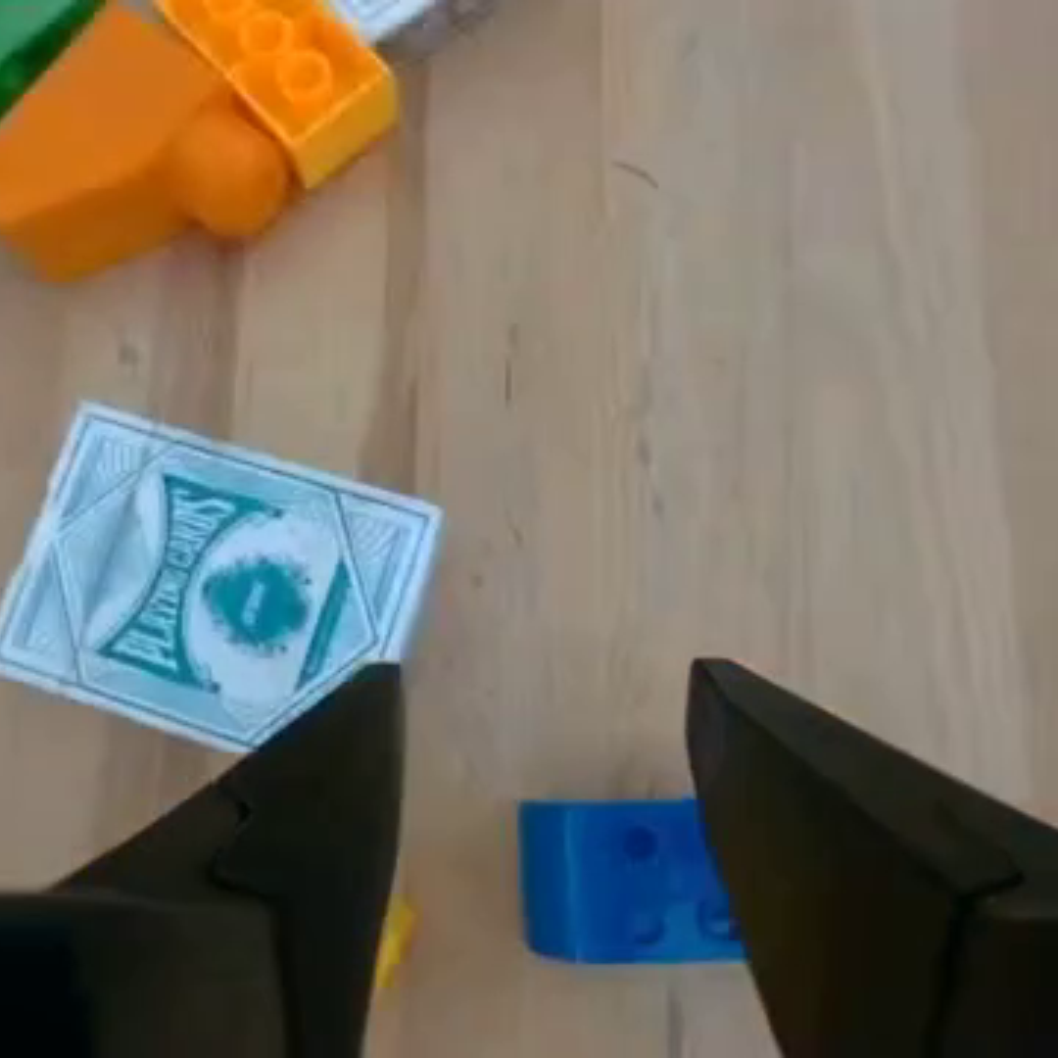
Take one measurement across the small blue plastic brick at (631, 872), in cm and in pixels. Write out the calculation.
Physical size ≈ 3.1 cm
Opposite edges: (631, 800), (631, 962)
Size in the image = 962 - 800 = 162 px
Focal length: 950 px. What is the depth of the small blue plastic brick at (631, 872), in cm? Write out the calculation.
Depth = focal length * physical size / size in the image = 950 * 3.1 / 162 = 18.2 cm
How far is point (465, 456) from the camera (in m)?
0.230
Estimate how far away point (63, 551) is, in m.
0.214
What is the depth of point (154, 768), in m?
0.220
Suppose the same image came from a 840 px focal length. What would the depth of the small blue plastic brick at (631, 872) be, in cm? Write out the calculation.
Depth = focal length * physical size / size in the image = 840 * 3.1 / 162 = 16.1 cm
